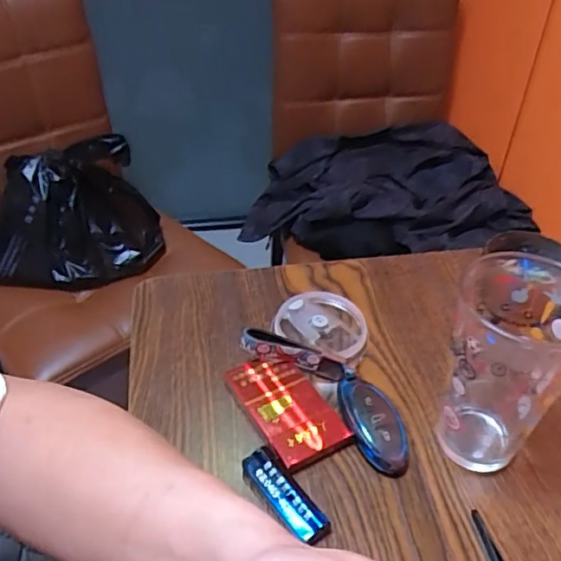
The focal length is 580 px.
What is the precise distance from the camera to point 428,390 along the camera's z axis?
0.470m

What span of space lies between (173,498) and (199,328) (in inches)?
8.64

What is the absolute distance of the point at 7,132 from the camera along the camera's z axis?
1048 mm

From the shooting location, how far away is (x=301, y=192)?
1167 mm

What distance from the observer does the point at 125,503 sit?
0.320 m

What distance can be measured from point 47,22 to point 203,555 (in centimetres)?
106.3

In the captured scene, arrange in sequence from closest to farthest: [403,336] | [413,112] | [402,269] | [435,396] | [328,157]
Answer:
1. [435,396]
2. [403,336]
3. [402,269]
4. [328,157]
5. [413,112]

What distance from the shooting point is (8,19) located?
1035mm

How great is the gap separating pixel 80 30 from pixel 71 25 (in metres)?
0.019

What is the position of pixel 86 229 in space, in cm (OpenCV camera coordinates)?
(-33.7, -8.7, 102.1)

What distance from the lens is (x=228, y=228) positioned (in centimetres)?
199.5

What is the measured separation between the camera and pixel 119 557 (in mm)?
311

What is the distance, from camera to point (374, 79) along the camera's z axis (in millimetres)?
1297

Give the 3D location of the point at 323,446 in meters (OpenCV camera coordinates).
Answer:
(0.031, 0.120, 0.414)

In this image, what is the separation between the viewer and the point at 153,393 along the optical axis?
0.465 metres

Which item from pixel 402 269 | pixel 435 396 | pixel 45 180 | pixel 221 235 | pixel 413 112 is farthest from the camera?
pixel 221 235

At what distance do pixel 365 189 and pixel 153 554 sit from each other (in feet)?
3.048

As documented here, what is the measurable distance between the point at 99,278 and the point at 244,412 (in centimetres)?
66.1

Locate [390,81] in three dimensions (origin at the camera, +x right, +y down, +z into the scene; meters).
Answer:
(0.246, -0.441, 1.304)

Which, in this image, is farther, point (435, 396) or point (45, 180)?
point (45, 180)

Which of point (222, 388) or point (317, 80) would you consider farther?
point (317, 80)

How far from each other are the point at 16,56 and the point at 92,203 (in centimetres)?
29.1

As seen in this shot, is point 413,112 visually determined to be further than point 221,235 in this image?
No
